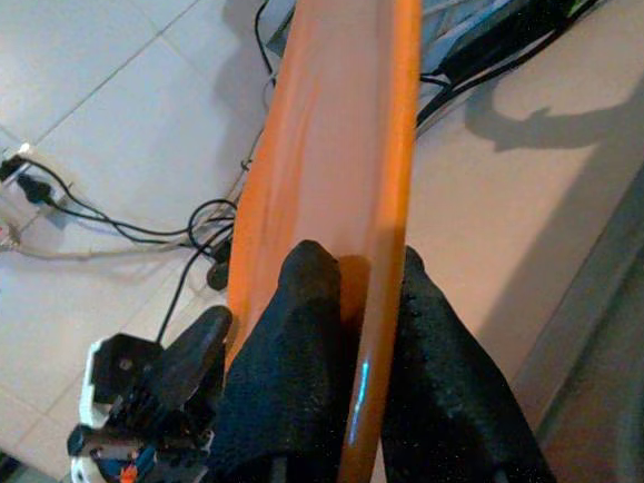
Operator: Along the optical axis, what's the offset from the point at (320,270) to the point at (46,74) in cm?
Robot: I'd say 57.9 cm.
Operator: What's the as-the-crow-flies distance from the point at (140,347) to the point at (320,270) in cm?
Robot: approx 27.5 cm
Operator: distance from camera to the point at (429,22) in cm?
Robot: 51.1 cm from the camera.
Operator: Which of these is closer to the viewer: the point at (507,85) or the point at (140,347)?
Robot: The point at (140,347) is closer.
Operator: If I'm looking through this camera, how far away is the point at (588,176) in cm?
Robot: About 22.0 cm from the camera.
